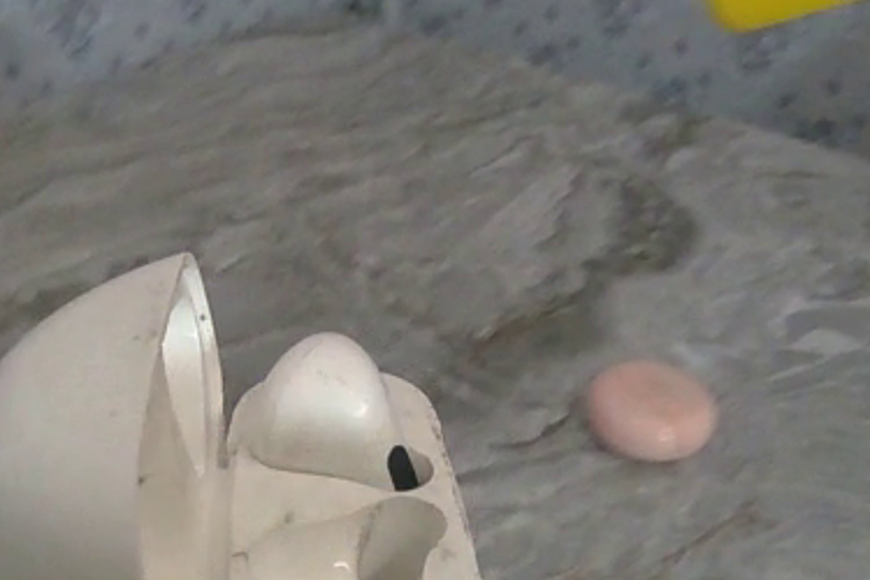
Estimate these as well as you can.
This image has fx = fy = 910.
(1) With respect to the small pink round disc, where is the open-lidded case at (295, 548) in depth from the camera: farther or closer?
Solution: closer
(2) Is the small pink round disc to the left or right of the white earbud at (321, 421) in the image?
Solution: right
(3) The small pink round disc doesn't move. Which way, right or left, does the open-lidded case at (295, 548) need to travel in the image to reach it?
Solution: right
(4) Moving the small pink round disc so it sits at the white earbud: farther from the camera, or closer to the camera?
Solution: closer
